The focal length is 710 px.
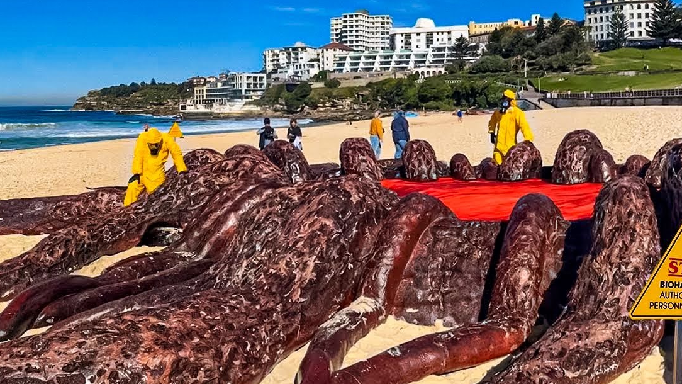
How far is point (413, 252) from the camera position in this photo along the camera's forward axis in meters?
5.64

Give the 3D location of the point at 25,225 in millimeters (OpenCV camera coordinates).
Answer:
(-4401, 470, 10038)

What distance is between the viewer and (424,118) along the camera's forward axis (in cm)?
6559

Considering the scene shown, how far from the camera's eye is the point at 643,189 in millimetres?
5020

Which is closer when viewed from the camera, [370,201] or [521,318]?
[521,318]

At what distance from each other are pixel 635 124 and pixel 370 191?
85.7 ft

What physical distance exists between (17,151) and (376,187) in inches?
1451

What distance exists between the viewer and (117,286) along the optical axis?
5.81 metres

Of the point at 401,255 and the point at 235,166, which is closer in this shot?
the point at 401,255

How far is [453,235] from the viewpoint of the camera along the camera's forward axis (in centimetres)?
572

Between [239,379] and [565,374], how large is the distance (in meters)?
2.03

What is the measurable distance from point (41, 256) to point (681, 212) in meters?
5.91

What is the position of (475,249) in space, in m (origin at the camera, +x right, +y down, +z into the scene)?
(1.07, 0.46, 5.61)

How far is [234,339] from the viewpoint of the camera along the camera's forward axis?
15.3ft

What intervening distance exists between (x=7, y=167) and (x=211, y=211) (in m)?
24.2

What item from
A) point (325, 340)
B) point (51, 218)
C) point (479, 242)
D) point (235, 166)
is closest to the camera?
point (325, 340)

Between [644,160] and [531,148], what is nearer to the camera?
[644,160]

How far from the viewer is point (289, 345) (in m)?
4.98

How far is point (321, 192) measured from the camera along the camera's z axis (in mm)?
5709

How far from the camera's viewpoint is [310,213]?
5.54 metres

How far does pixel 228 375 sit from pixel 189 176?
3516 mm

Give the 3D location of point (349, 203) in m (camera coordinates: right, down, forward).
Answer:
(0.07, 0.09, 5.59)

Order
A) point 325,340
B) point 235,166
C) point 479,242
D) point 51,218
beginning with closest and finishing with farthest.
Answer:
point 325,340, point 479,242, point 235,166, point 51,218
